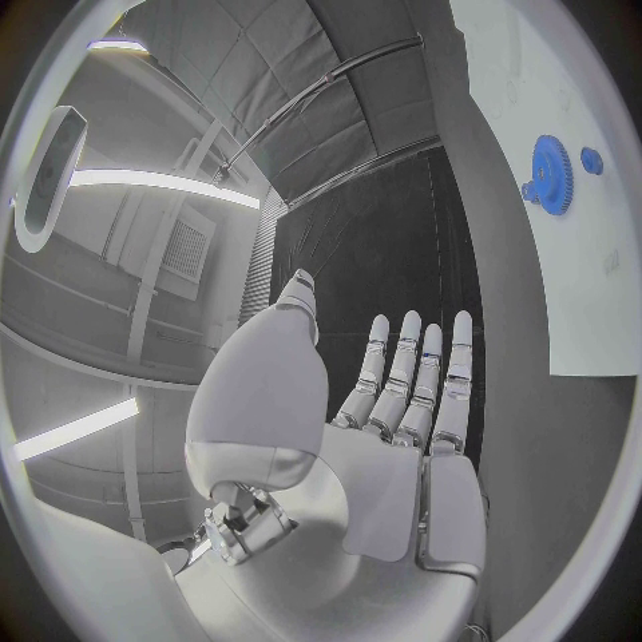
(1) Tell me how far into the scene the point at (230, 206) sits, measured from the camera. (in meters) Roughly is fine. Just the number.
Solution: 2.0
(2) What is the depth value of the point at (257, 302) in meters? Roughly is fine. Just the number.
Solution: 1.6
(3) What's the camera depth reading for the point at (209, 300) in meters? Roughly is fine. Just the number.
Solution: 1.8
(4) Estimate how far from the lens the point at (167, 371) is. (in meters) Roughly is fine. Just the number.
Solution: 1.3
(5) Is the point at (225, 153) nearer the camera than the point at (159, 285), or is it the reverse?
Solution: point at (159, 285)
